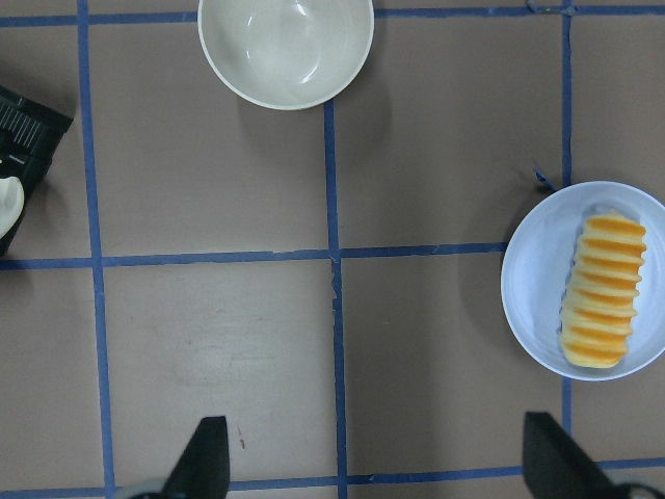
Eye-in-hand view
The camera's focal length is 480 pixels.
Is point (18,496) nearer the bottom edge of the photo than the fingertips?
Yes.
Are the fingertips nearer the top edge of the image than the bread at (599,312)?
No.
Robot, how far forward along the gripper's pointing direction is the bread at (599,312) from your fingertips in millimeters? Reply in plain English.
Roughly 298 mm.
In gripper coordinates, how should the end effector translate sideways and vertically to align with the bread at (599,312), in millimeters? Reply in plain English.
It's 236 mm to the right and 34 mm down in the gripper's frame.
